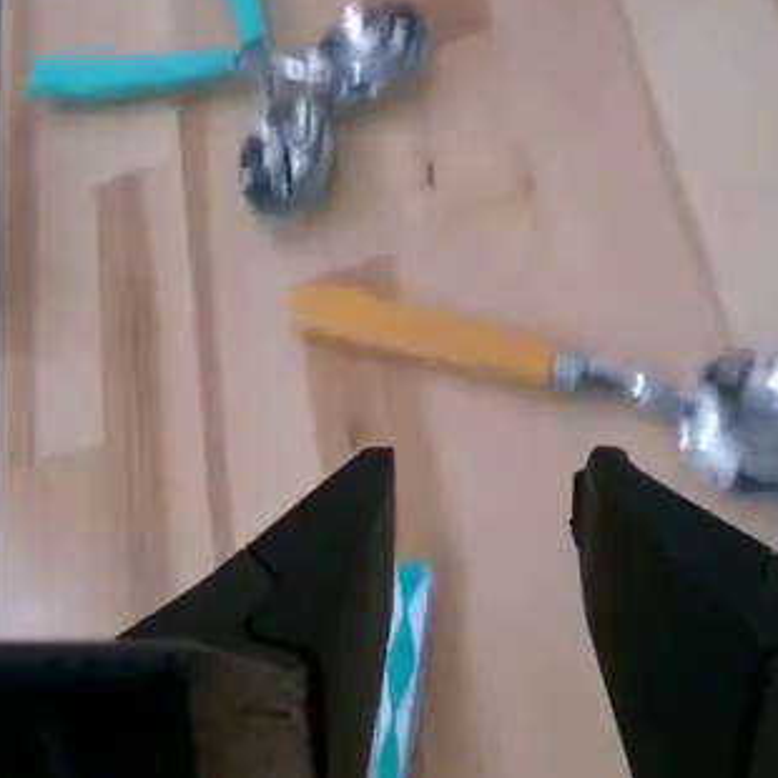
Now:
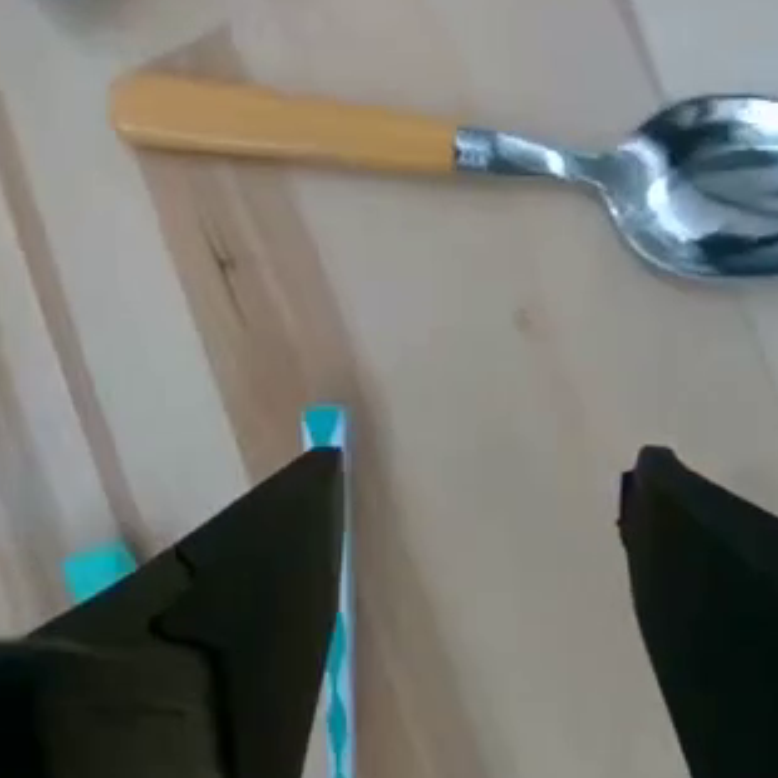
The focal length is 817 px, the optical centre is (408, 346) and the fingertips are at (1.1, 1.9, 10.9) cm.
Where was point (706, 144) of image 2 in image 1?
[756, 391]
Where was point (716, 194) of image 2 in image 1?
[761, 436]
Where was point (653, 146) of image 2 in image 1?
[712, 387]
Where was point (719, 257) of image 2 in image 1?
[759, 491]
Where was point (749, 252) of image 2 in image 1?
out of view
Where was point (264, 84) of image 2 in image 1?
[412, 301]
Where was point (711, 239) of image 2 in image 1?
[753, 476]
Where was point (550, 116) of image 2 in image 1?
[633, 352]
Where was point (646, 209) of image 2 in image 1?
[701, 441]
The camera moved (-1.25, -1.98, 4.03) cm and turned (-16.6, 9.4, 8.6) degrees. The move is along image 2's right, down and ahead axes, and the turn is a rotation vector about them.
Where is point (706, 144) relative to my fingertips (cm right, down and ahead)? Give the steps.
In image 1: (756, 391)
Lens distortion: small
Corrected for the turn = (756, 391) rotated by (16.6, -9.4, -8.6) degrees = (600, 113)
Shift in x = 600 − 706 = -106 px
Pixels from centre = 600 − 408 = 192 px
Depth = (focal length × move right − pixels from centre × move ahead) / shift = (817 × (-1.25) − 192 × 4.03) / (-106) = (-1021.25 − 773.76) / (-106) = -1795.01 / (-106) = 16.9 cm
Right of the camera = (x − centre x) × depth / focal length = (706 − 408) × 16.9 / 817 = 6.2 cm
Down from the camera = (y − centre y) × depth / focal length = (144 − 346) × 16.9 / 817 = -4.2 cm
From the fingertips = (right, down, depth) − fingertips = (6.2, -4.2, 16.9) − (1.1, 1.9, 10.9) = (5.1, -6.1, 6.0) cm
Between the fingers? no
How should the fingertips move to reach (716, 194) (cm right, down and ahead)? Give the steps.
In image 1: (761, 436)
Lens distortion: small
Corrected for the turn = (761, 436) rotated by (16.6, -9.4, -8.6) degrees = (607, 157)
Shift in x = 607 − 716 = -109 px
Pixels from centre = 607 − 408 = 199 px
Depth = (focal length × move right − pixels from centre × move ahead) / shift = (817 × (-1.25) − 199 × 4.03) / (-109) = (-1021.25 − 801.97) / (-109) = -1823.22 / (-109) = 16.7 cm
Right of the camera = (x − centre x) × depth / focal length = (716 − 408) × 16.7 / 817 = 6.3 cm
Down from the camera = (y − centre y) × depth / focal length = (194 − 346) × 16.7 / 817 = -3.1 cm
From the fingertips = (right, down, depth) − fingertips = (6.3, -3.1, 16.7) − (1.1, 1.9, 10.9) = (5.2, -5.0, 5.8) cm
Between the fingers? no
